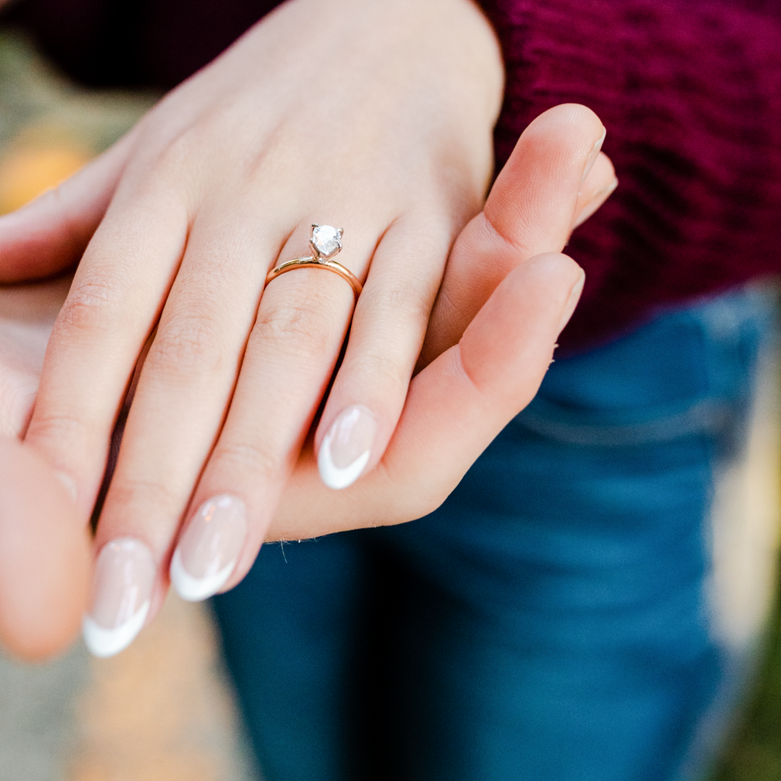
Calculate the distance from the gold ring band at (319, 256) to point (335, 277). In inches, please. Number only. Answer: 0.2
What is the distance between the camera and the gold ring band at (319, 256)? In inches, please. Number only. Answer: 9.7
Can you tell if point (582, 14) is more than 20 inches away from the camera? Answer: No
Estimate depth: point (335, 277). In inches, please. Number only. Answer: 9.6
